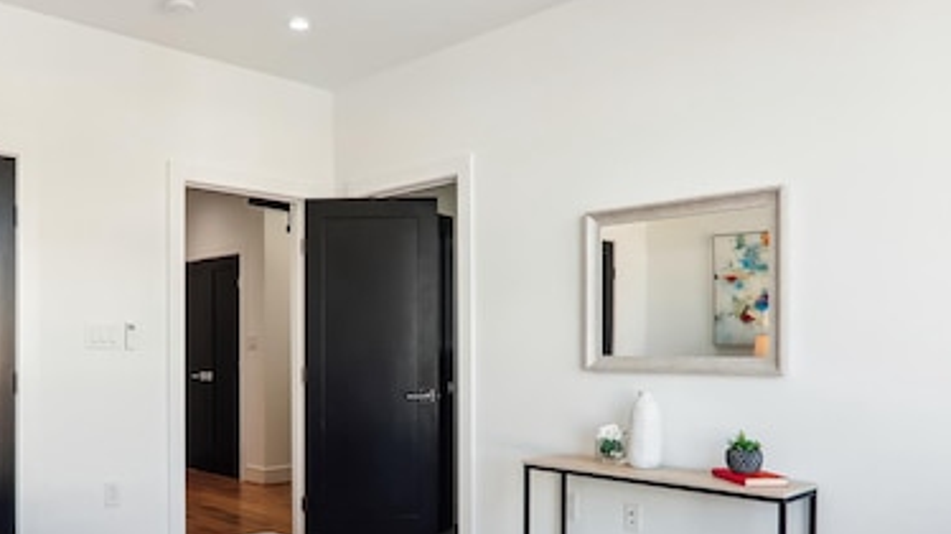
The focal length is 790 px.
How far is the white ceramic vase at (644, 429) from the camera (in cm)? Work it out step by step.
Edges: (645, 389), (644, 468)
Physical span ≈ 32.1 cm
Apparent span = sqrt((645 - 644)^2 + (468 - 389)^2) = 79 px
Depth = focal length * physical span / apparent span = 790 * 32.1 / 79 = 321.0 cm
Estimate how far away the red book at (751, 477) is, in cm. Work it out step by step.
Edges: (711, 475), (789, 481)
Physical span ≈ 28.1 cm
Apparent span = sqrt((789 - 711)^2 + (481 - 475)^2) = 78 px
Depth = focal length * physical span / apparent span = 790 * 28.1 / 78 = 284.6 cm
